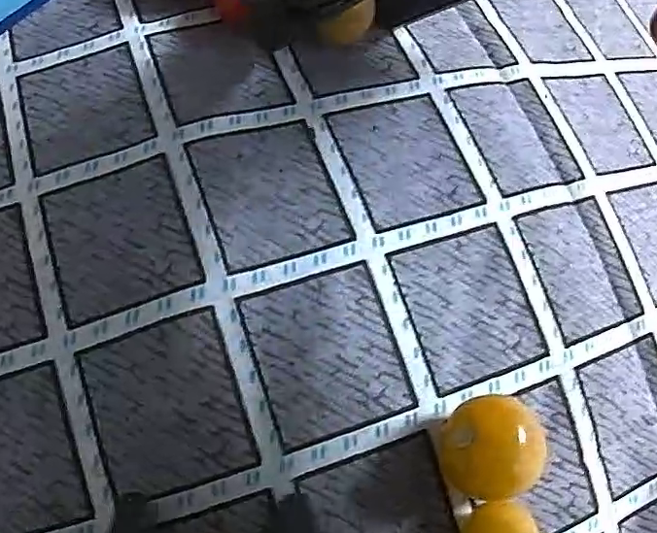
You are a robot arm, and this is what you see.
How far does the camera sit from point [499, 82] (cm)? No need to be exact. 17 cm or so.
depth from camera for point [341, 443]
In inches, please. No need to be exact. 5 in, roughly.
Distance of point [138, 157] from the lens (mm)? Around 139 mm.
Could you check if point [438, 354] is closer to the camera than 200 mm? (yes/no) Yes
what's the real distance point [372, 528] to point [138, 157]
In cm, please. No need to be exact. Straight line: 10 cm.
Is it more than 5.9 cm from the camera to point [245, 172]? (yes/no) Yes
